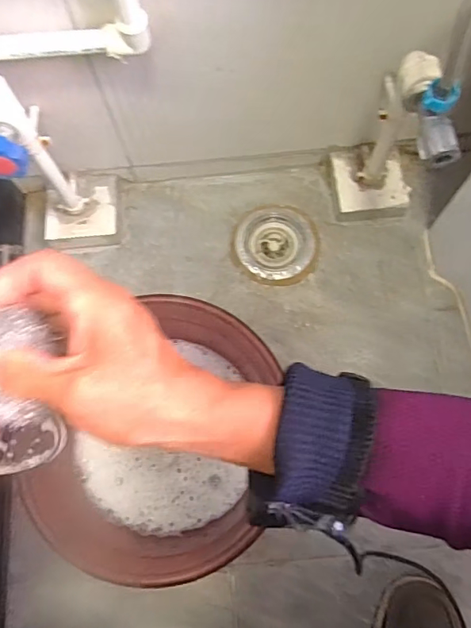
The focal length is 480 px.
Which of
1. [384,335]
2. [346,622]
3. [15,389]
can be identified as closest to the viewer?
[15,389]

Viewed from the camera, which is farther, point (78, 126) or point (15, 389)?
point (78, 126)

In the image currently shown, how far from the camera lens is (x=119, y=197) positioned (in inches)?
29.41

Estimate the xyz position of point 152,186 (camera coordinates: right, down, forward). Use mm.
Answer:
(-133, -204, 763)

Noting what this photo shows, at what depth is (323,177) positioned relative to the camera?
2.522 feet

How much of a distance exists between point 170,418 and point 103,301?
7.1 centimetres

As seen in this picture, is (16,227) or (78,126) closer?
(78,126)

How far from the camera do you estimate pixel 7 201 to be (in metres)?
0.692

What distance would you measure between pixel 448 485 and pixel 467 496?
0.011 metres

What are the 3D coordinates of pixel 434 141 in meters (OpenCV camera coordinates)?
(0.192, -0.166, 0.461)

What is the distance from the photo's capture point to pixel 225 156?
2.445ft

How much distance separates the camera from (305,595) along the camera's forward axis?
1.982 ft

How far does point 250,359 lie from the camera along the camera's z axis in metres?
0.587

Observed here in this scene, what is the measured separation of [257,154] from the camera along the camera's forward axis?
74.7 cm

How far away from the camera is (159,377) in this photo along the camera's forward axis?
0.256 m

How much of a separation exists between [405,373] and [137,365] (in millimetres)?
523

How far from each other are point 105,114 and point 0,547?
56.2cm

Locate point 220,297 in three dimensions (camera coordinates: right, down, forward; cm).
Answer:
(-2.1, -2.4, 69.9)

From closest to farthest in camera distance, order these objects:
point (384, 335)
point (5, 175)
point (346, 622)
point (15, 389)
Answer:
point (15, 389) → point (5, 175) → point (346, 622) → point (384, 335)

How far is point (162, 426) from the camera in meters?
0.254

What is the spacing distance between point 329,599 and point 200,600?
16.0cm

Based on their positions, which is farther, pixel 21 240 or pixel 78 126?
pixel 21 240

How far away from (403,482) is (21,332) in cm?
22.2
